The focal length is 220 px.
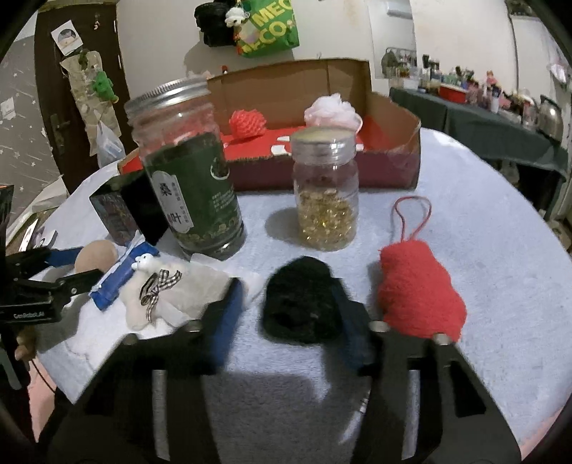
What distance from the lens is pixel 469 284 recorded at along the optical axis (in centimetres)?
10.2

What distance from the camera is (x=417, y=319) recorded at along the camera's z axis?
0.080 m

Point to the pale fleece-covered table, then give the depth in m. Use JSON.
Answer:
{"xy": [465, 200], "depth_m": 0.166}

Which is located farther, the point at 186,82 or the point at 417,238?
the point at 417,238

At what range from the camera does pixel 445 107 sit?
1.709ft

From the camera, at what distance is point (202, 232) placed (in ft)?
0.447

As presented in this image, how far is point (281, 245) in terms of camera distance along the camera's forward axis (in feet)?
0.516

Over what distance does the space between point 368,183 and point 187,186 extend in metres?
0.155

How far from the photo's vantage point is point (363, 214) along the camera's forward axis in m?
0.171

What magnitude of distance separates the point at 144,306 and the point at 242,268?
71 millimetres

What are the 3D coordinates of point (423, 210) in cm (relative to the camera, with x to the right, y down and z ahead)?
(12.0, -1.5, 16.3)

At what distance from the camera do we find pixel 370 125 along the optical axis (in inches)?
12.36

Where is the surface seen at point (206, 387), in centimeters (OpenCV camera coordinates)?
(-3.9, 8.1, 8.6)

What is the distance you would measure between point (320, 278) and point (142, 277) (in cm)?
12.0

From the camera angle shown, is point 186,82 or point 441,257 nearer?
point 186,82

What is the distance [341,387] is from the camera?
8.0 cm

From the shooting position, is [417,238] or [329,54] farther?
[329,54]

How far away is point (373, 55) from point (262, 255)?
1340 mm
